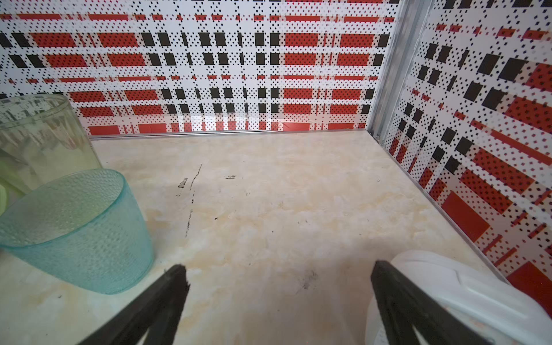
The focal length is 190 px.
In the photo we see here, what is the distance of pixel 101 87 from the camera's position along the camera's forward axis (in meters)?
0.429

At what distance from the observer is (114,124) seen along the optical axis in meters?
0.479

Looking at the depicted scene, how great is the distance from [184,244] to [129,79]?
39.3 centimetres

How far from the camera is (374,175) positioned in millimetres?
336

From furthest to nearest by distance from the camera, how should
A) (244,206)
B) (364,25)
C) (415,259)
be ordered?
(364,25), (244,206), (415,259)

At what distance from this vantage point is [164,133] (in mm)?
493

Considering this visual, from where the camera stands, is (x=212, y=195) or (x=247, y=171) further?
(x=247, y=171)

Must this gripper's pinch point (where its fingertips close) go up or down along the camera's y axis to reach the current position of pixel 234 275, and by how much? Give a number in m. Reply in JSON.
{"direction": "down", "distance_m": 0.056}

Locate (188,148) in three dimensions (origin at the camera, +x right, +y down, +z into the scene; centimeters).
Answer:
(-18.6, -4.1, 40.1)

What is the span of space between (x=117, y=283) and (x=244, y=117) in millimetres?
390

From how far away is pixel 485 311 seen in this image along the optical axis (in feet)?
0.343

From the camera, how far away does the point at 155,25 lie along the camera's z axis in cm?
37.2

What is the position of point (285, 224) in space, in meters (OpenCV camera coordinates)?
(0.011, 0.068, 0.259)

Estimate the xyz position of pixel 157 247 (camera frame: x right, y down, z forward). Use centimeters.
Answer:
(-14.5, 8.8, 23.4)

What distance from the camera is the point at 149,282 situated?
0.204 m

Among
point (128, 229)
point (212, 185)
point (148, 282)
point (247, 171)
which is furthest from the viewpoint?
point (247, 171)

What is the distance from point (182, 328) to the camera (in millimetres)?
175

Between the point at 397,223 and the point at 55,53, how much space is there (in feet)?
2.227

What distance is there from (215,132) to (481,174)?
1.691 ft

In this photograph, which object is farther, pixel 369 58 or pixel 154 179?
pixel 369 58

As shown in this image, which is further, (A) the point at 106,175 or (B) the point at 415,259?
(A) the point at 106,175

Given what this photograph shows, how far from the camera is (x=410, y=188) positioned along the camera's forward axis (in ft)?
1.009

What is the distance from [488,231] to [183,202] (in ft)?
1.425

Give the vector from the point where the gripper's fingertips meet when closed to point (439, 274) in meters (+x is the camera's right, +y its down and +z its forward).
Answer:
(0.098, 0.010, 0.023)

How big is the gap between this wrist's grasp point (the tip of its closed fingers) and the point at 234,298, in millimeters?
127

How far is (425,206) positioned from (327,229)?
154 millimetres

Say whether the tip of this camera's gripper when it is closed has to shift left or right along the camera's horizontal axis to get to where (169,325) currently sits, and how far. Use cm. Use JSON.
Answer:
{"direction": "left", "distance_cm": 4.8}
